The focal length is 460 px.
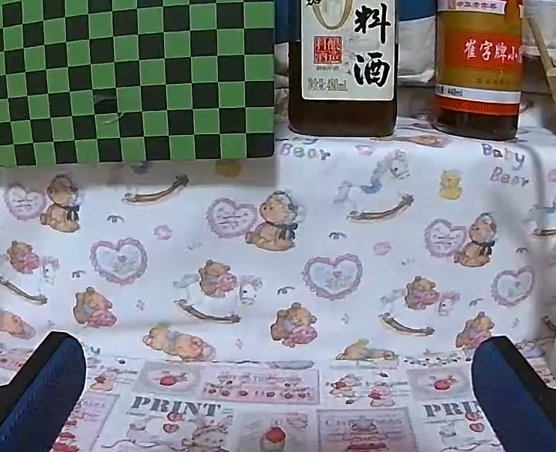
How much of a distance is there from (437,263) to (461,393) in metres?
0.09

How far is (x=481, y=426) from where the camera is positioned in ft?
0.77

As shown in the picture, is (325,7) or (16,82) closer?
(16,82)

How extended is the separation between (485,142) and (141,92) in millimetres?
214

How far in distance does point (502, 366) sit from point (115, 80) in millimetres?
210

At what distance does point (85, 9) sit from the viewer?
0.20 meters

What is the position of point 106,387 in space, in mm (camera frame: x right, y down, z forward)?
(-110, 105, 270)

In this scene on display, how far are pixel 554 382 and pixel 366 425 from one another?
13.9 centimetres

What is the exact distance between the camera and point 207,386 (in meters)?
0.28

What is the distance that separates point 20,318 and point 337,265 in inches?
8.85

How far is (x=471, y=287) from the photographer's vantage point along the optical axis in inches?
11.47

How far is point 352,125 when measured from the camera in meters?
0.28

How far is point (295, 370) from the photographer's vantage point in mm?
295

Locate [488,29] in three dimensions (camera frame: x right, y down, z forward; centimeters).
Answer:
(13.8, -12.6, 25.7)

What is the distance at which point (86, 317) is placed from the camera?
28.7cm

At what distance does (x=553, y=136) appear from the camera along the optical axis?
11.97 inches

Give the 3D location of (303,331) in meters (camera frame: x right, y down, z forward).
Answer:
(0.017, 0.070, 0.299)

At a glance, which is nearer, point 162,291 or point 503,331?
point 162,291

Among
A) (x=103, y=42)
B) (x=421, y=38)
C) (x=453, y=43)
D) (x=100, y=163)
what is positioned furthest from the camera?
(x=421, y=38)

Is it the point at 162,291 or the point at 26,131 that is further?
the point at 162,291

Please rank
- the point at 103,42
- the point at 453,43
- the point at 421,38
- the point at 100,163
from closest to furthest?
the point at 103,42 < the point at 100,163 < the point at 453,43 < the point at 421,38

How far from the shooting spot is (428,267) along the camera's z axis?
0.28 metres

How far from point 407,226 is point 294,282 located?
0.08 meters
